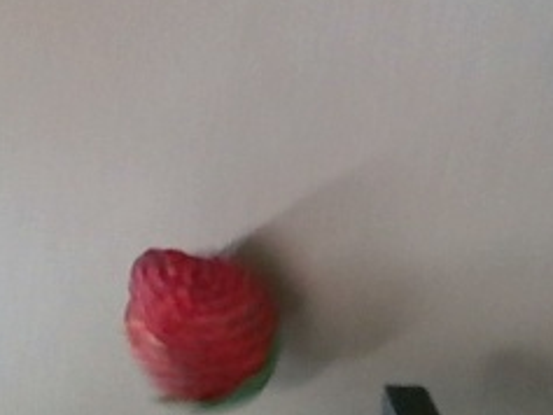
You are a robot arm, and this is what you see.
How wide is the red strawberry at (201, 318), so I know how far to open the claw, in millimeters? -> 32mm.
